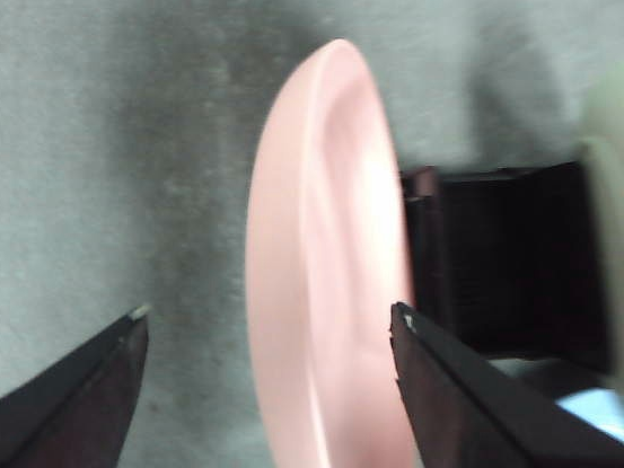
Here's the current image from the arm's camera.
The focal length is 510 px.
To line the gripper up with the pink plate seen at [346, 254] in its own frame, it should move 3.8 cm to the right and 4.9 cm down.
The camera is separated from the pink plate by 26.4 cm.
